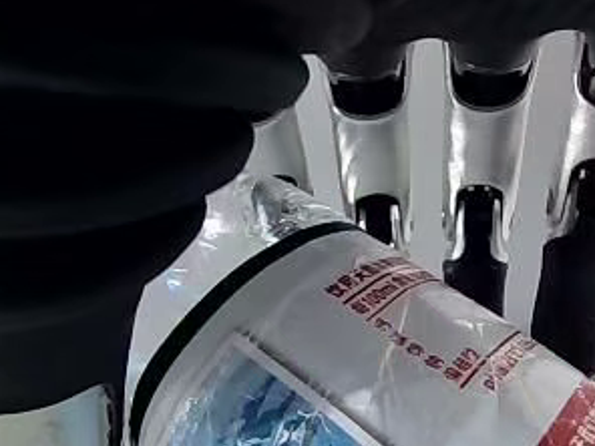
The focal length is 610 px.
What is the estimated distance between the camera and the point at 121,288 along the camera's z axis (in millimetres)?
63

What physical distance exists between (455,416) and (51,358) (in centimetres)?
4.4

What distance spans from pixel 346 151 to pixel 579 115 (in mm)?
57

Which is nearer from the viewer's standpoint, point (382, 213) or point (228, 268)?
point (228, 268)

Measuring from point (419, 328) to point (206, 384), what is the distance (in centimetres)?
3.0

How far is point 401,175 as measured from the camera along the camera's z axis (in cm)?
16.3

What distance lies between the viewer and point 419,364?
0.072 meters

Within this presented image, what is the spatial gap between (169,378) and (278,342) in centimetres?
1.6

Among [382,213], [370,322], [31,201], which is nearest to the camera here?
[31,201]

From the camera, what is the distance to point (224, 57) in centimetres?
5.6

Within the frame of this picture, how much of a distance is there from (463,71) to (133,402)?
100 mm

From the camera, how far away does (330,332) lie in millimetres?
78

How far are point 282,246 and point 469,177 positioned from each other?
0.082 m

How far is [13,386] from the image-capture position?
0.065 metres

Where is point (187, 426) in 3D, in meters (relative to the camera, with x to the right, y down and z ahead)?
(-0.015, 0.027, 0.080)

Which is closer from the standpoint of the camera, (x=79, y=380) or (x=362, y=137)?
(x=79, y=380)

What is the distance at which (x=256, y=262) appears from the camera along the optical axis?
0.293 ft

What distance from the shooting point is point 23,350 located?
0.063 meters

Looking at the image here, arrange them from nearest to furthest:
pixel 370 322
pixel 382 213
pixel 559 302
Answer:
pixel 370 322, pixel 559 302, pixel 382 213

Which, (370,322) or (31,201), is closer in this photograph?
(31,201)

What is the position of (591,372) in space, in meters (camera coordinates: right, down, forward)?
(0.058, 0.029, 0.111)

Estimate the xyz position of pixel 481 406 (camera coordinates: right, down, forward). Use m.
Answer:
(0.022, 0.021, 0.067)

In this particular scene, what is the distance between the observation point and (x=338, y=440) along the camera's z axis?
68mm
